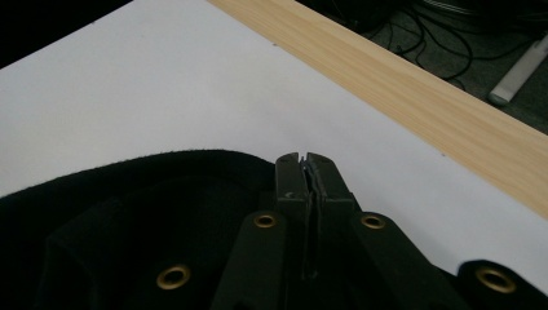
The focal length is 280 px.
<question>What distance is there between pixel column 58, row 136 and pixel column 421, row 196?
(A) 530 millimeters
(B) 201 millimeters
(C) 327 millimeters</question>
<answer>(C)</answer>
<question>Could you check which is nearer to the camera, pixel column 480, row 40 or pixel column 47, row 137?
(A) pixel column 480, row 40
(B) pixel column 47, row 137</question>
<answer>(B)</answer>
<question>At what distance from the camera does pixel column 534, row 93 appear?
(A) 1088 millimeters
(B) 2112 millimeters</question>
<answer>(A)</answer>
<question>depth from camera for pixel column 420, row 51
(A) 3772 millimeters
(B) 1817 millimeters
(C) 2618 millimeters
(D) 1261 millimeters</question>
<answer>(D)</answer>
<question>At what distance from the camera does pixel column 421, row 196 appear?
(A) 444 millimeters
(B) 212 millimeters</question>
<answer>(B)</answer>
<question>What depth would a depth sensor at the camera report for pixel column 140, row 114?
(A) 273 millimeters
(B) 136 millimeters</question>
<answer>(A)</answer>
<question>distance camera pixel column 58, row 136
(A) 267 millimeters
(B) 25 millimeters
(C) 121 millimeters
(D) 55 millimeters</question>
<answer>(A)</answer>
